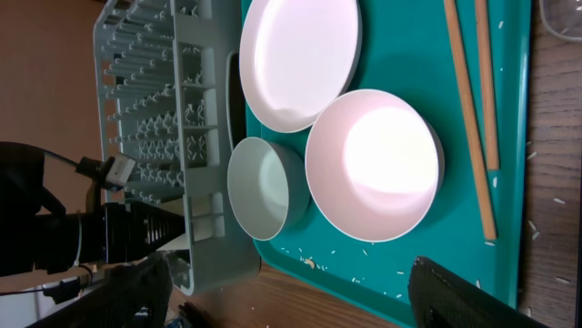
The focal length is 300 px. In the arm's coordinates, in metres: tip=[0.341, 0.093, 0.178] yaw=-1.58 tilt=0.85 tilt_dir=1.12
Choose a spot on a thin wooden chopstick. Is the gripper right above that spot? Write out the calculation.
Thin wooden chopstick: at (487, 220)
Where the gripper would land: (463, 193)
Offset right in the image ~ 0.017 m
Offset up in the image ~ -0.016 m
Image right, in the arm's axes = (cos(yaw), sin(yaw)) = (cos(-1.58), sin(-1.58)) = (-0.009, -1.000)
Image up, in the arm's axes = (-sin(yaw), cos(yaw)) = (1.000, -0.009)
Move = offset right * image right + offset up * image up = 0.017 * (-0.009, -1.000) + (-0.016) * (1.000, -0.009) = (-0.016, -0.017) m
Target = tip + move = (0.341, 0.093) + (-0.016, -0.017) = (0.325, 0.076) m
Length of the move = sqrt((-0.016)**2 + (-0.017)**2) = 0.023 m
Lined up (within 0.02 m)? 0.023 >= 0.02, so no
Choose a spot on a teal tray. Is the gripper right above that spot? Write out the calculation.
Teal tray: at (405, 66)
Where the gripper would land: (463, 193)
Offset right in the image ~ -0.051 m
Offset up in the image ~ 0.101 m
Image right, in the arm's axes = (cos(yaw), sin(yaw)) = (cos(-1.58), sin(-1.58)) = (-0.009, -1.000)
Image up, in the arm's axes = (-sin(yaw), cos(yaw)) = (1.000, -0.009)
Move = offset right * image right + offset up * image up = -0.051 * (-0.009, -1.000) + 0.101 * (1.000, -0.009) = (0.101, 0.050) m
Target = tip + move = (0.341, 0.093) + (0.101, 0.050) = (0.442, 0.143) m
Length of the move = sqrt(0.101**2 + 0.050**2) = 0.113 m
Lined up (within 0.02 m)? 0.113 >= 0.02, so no
